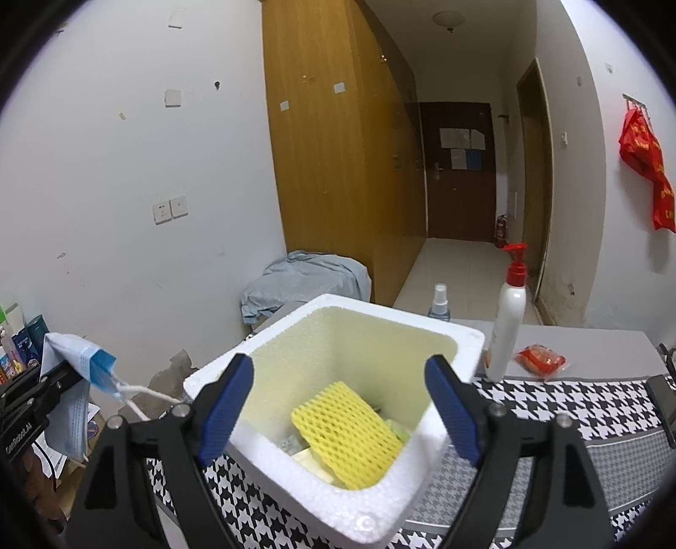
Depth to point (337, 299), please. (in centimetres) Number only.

27.1

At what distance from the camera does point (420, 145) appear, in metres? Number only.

3.003

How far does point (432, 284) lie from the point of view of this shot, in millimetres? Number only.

2309

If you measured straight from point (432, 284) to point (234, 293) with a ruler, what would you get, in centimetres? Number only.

174.9

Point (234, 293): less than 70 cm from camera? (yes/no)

no

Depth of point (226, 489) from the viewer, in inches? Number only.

8.3

